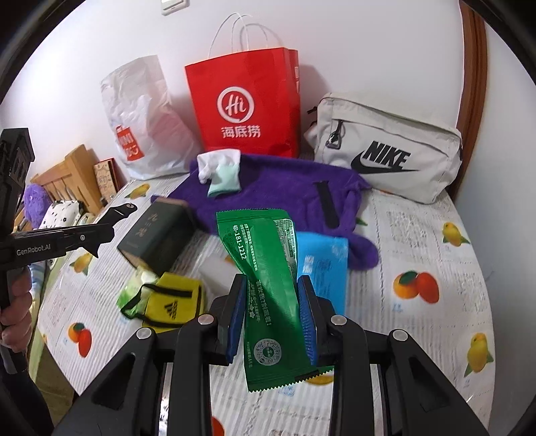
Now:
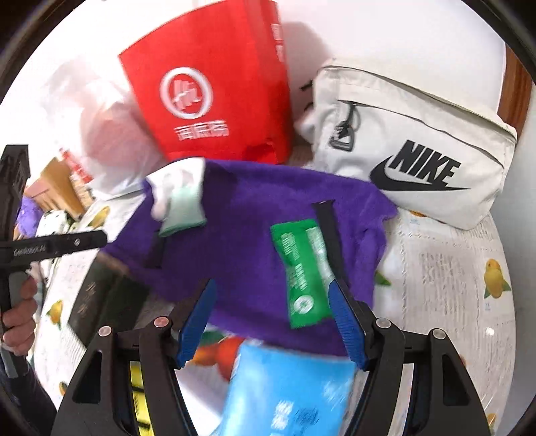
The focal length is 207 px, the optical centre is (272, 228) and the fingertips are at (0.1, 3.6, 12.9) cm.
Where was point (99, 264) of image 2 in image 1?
[162, 202]
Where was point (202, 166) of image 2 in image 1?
[239, 155]
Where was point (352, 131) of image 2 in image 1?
[340, 137]
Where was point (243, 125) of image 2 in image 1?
[271, 131]
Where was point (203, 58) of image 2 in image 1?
[251, 84]
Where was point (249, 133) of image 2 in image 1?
[275, 136]
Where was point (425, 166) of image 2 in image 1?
[386, 156]
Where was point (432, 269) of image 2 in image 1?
[397, 220]
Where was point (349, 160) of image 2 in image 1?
[337, 155]
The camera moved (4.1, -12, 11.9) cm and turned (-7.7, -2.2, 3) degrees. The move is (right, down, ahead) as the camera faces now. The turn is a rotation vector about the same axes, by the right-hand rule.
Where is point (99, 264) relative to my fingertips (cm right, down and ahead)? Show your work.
In image 1: (162, 202)
Lens distortion: too large to triangulate
Depth by eye ≈ 19.1 cm
Right of the camera ≈ -21.9 cm
Down from the camera ≈ 4.6 cm
From the fingertips = (right, down, depth) - fingertips = (-21.9, 4.6, 19.1) - (0.1, 3.6, 12.9) = (-22.0, 1.0, 6.2) cm
Between the fingers? no
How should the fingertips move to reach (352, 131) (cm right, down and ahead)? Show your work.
In image 1: (340, 137)
Lens distortion: too large to triangulate
Depth by eye ≈ 22.0 cm
Right of the camera ≈ 9.8 cm
Down from the camera ≈ -11.8 cm
From the fingertips = (right, down, depth) - fingertips = (9.8, -11.8, 22.0) - (0.1, 3.6, 12.9) = (9.7, -15.4, 9.1) cm
Between the fingers? no
